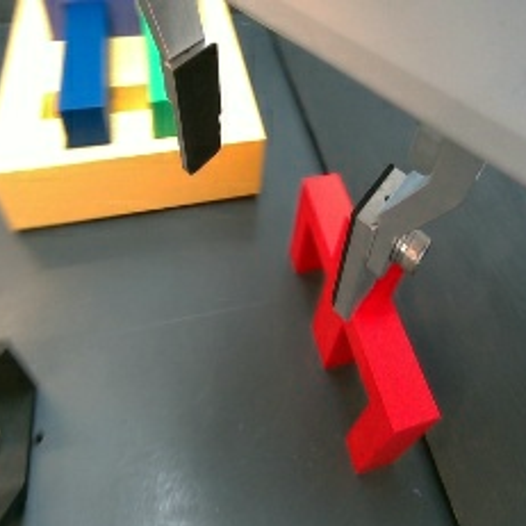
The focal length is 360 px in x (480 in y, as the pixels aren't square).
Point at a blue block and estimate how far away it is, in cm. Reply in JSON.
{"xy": [83, 103], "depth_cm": 27.9}
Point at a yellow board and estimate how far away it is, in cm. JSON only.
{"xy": [28, 167], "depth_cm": 28.2}
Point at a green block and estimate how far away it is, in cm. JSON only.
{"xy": [162, 114], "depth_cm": 29.5}
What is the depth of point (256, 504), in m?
0.236
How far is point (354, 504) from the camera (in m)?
0.241
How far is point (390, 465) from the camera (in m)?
0.254
